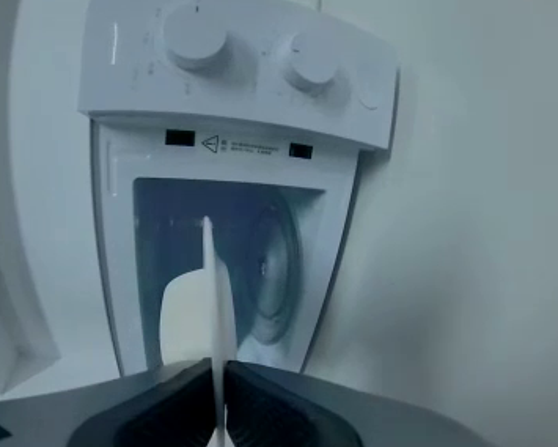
**Question:** Determine whether the knobs @ (194, 38) is positioned farther from the camera than point (145, 132).
**Answer:** nope

**Question:** Give the depth of point (68, 92) relative to the camera.
**Answer:** 12.7 inches

